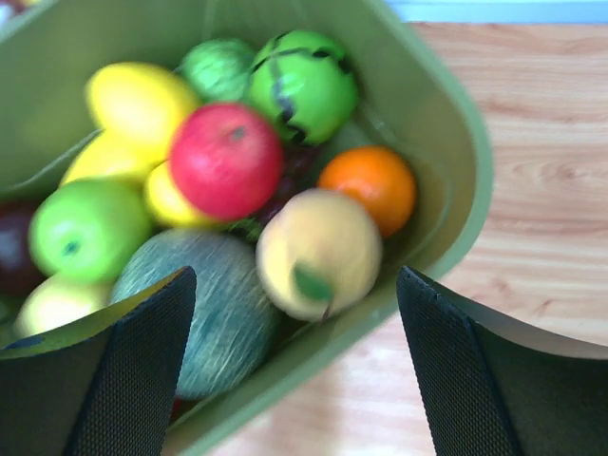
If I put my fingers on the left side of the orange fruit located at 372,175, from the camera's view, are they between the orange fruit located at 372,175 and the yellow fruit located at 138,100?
Yes
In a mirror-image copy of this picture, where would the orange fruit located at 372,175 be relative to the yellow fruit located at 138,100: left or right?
Left
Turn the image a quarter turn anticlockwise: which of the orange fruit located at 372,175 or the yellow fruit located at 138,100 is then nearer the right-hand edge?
The orange fruit
